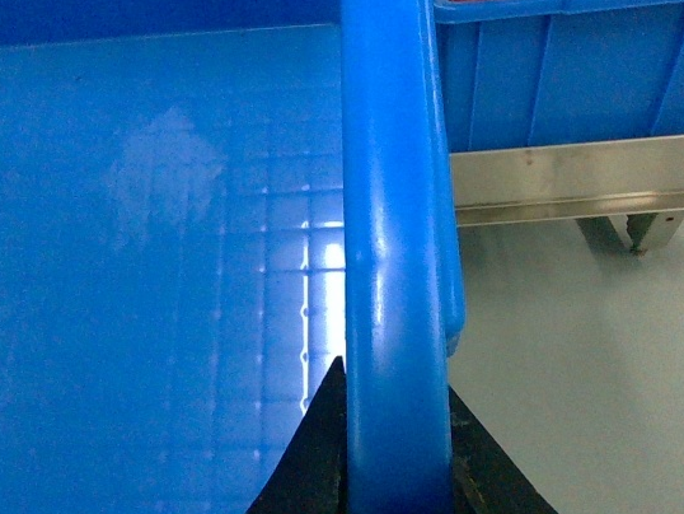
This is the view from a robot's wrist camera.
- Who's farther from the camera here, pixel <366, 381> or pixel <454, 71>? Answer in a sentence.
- Pixel <454, 71> is farther.
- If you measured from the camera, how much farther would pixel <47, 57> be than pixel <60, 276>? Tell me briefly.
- 0.048 m more distance.
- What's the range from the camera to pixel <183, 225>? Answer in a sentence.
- I'd say 0.263 m.
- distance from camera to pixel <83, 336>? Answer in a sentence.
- That's 0.247 m.
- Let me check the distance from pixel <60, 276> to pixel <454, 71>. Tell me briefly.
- Approximately 0.404 m.
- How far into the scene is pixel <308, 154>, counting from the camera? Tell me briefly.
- 0.272 m from the camera.
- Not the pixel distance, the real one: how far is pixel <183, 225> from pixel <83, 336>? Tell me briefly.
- roughly 0.073 m
